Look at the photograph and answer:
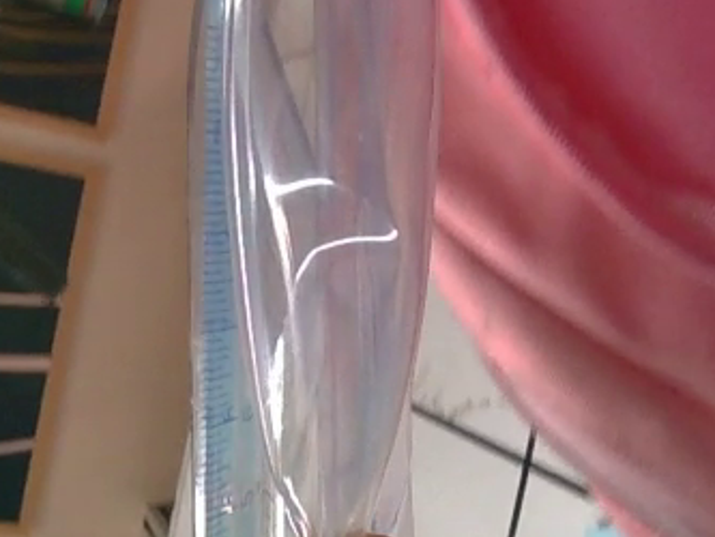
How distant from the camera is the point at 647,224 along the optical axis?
18.3cm

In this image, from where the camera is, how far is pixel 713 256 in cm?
18.0

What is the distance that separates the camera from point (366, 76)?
0.137 meters

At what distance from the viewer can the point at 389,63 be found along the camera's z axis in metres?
0.138

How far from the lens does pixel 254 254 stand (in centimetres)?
13.7

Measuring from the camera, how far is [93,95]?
69.0 centimetres

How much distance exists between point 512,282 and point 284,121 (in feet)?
0.238

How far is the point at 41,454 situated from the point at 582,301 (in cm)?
63.7

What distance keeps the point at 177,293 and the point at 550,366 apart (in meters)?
0.589

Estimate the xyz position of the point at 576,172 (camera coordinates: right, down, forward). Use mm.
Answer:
(48, -21, 189)

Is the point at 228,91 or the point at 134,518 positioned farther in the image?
the point at 134,518

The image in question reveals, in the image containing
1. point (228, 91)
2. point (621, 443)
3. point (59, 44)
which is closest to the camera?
point (228, 91)

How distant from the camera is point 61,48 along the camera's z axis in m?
0.677

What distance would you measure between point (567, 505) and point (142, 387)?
1.646 ft

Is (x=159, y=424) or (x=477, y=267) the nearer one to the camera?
(x=477, y=267)

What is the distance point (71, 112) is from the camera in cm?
68.5

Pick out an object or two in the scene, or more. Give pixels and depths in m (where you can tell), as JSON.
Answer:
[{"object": "pink fabric", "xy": [694, 74], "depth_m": 0.199}, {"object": "sleeve", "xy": [318, 181]}]

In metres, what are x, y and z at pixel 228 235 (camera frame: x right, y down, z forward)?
(-0.022, -0.006, 0.142)
